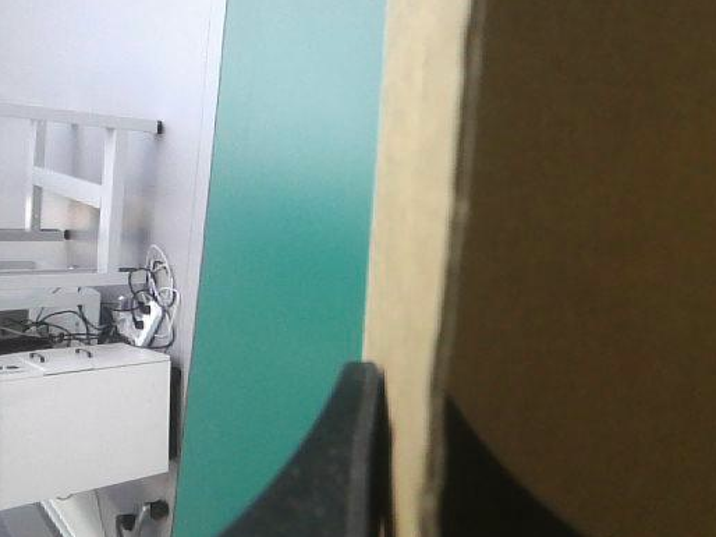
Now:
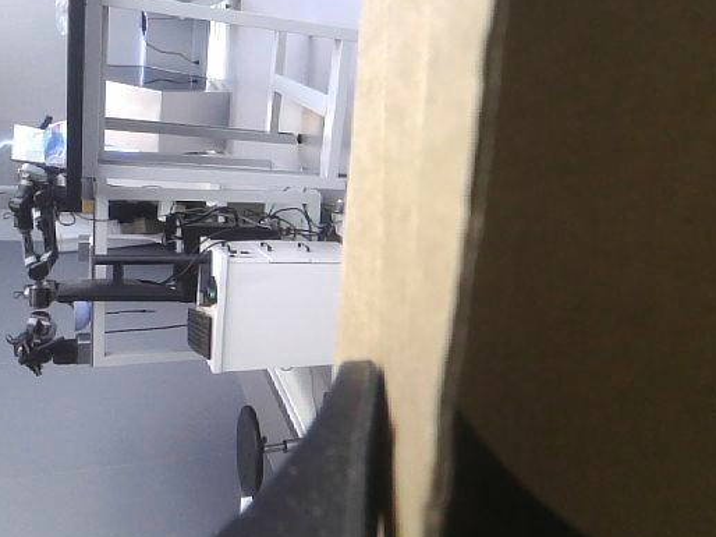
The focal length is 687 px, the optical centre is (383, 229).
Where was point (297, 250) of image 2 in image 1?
[76, 357]
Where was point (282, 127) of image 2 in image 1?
[44, 223]
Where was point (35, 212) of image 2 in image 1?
out of view
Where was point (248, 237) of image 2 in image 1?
[13, 349]
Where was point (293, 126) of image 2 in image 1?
[58, 221]
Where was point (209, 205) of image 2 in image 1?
out of view
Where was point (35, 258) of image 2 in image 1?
out of view
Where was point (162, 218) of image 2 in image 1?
out of view
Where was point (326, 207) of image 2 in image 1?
[106, 305]
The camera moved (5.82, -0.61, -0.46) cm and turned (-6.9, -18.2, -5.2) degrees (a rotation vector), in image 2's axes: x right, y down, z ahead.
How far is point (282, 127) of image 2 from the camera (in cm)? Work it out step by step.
Match in image 1: (44, 223)
Lens distortion: small
Without the rotation = (44, 223) rotated by (6.9, 18.2, 5.2) degrees = (289, 125)
Parallax in x = 289 - 282 = 7 px, too small to triangulate
Depth by eye: about 377.5 cm
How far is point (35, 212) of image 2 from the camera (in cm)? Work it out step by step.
Match in image 1: out of view, so can't triangulate
Depth by eye: about 279.2 cm
